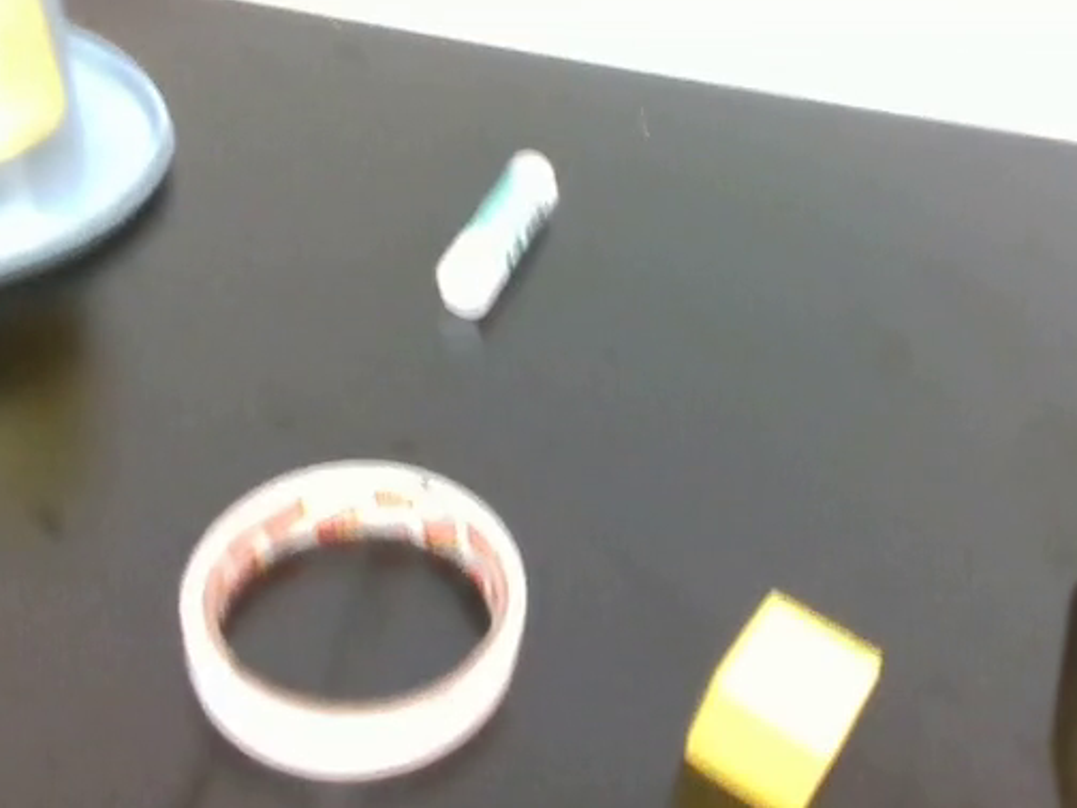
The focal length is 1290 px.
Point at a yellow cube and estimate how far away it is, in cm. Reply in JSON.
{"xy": [783, 704], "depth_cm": 33.9}
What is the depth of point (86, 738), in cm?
35.0
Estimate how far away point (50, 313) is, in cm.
46.7
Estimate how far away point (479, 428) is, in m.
0.453
